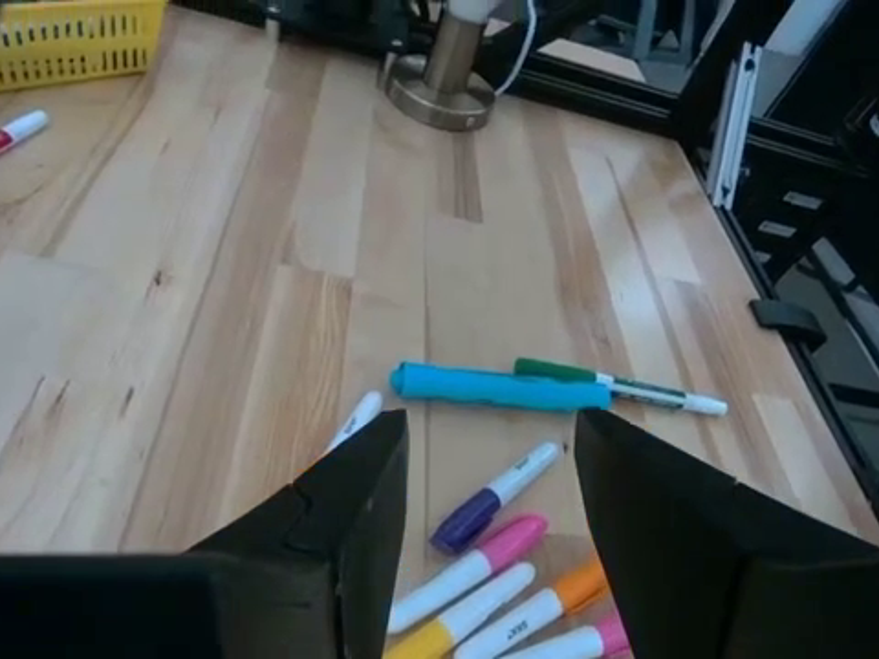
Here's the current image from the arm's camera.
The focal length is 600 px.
Q: On the wrist camera, does the arm need to shift up or down to be pointed dead at the orange marker located at [579, 586]?
A: Down, in the image.
Q: Give the sideways, vertical and forward/back distances from the fingertips to the yellow basket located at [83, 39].
A: Move 0.244 meters left, 0.106 meters up and 0.324 meters forward.
Q: How close are the fingertips to the pale green marker located at [652, 394], distance-wise?
A: Around 0.265 meters, I'd say.
Q: By how much, and which way, is the orange marker located at [579, 586] off to the side of the gripper?
A: Estimate: 0.049 meters right.
Q: Tell me whether the jaws would still fall short of the orange marker located at [579, 586] once pushed 0.24 meters along their axis. Yes or no?
A: no
